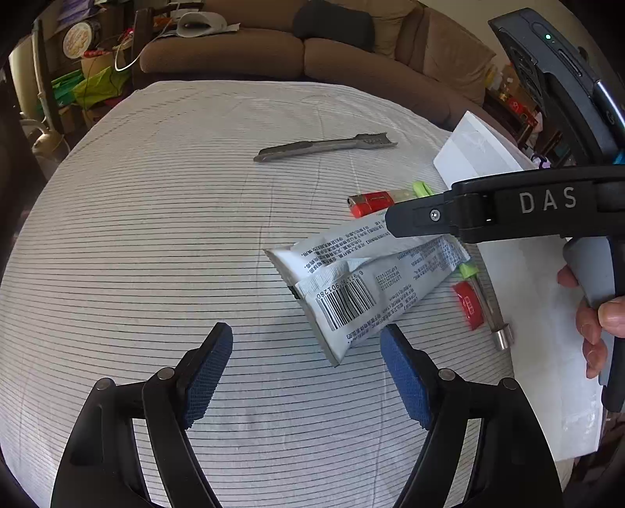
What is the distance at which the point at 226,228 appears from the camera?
167mm

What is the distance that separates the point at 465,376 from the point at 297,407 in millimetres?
139

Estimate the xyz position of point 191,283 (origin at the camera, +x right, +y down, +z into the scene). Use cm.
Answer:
(-7.4, 1.5, 14.1)

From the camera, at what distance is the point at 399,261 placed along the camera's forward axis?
0.516 feet

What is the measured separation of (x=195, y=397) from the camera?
62 mm

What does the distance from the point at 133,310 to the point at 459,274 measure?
27.2cm

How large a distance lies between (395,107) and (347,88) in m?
0.101

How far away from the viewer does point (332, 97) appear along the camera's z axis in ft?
1.053

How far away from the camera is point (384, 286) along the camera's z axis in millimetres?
147

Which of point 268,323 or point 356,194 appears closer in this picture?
point 268,323

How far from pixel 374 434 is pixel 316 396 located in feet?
0.157

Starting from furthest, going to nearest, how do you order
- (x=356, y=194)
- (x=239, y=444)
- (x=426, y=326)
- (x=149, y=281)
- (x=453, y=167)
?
(x=453, y=167) > (x=356, y=194) > (x=426, y=326) > (x=149, y=281) > (x=239, y=444)

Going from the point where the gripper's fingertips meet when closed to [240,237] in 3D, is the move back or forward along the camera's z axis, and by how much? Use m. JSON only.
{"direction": "forward", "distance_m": 0.036}

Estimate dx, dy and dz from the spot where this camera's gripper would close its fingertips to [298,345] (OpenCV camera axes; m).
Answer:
(-0.005, 0.017, 0.008)

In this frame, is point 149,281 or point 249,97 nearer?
point 149,281

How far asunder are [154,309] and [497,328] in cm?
28.2

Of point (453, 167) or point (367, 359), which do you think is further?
point (453, 167)

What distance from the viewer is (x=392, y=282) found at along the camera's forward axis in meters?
0.150

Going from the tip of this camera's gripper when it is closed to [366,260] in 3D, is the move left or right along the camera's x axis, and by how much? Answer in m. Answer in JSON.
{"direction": "right", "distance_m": 0.038}

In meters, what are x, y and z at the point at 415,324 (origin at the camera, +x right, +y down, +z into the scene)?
(0.081, 0.048, 0.164)

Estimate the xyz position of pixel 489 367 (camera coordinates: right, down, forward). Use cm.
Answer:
(16.8, 9.9, 15.8)

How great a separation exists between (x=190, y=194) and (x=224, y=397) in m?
0.151

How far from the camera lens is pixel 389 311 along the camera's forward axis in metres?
0.143

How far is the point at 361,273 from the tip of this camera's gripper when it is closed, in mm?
45

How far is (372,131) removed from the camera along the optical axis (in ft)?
0.977

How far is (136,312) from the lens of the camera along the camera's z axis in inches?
4.77

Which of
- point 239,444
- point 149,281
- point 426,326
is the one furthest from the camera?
point 426,326
